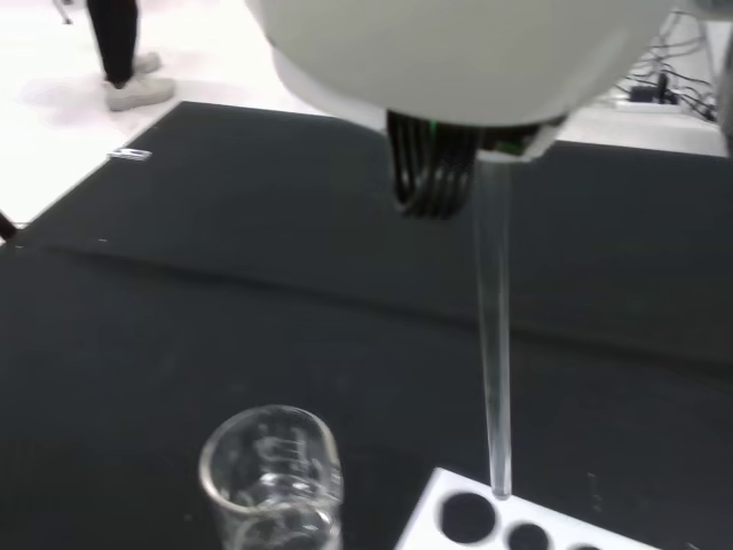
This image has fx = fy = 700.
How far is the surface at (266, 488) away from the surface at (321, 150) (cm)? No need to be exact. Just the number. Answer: 49
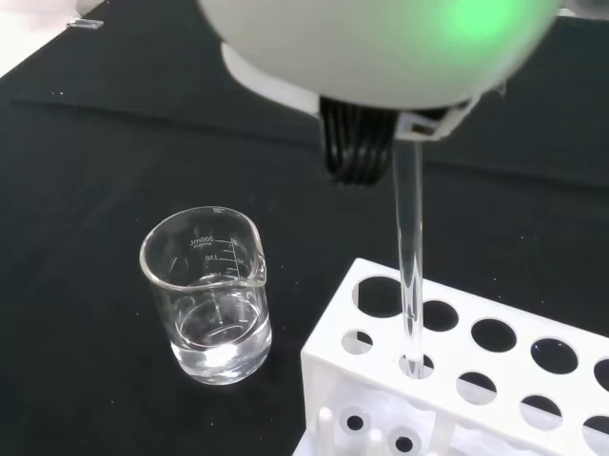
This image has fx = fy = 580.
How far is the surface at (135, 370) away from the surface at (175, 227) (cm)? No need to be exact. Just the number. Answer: 11
